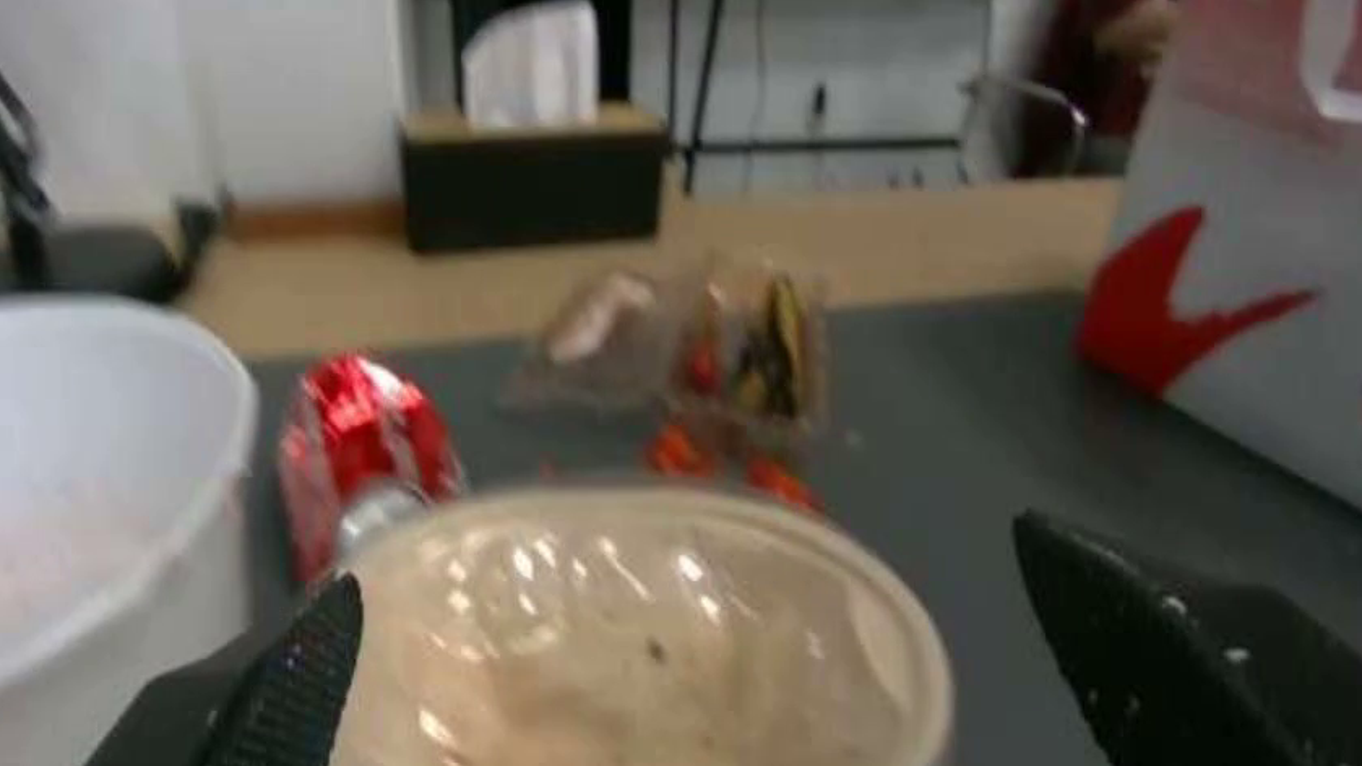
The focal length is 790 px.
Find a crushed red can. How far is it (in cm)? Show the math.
Location: (357, 448)
Edges: (281, 494), (432, 400)
Span in the image = sqrt((432 - 281)**2 + (494 - 400)**2) = 178 px
True span ~ 8.7 cm
Distance from the camera = focal length * true span / span in the image = 790 * 8.7 / 178 = 38.6 cm
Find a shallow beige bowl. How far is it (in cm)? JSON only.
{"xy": [635, 716], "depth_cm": 28.9}
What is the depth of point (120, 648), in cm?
22.7
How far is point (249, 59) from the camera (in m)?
0.649
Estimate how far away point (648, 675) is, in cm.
29.2
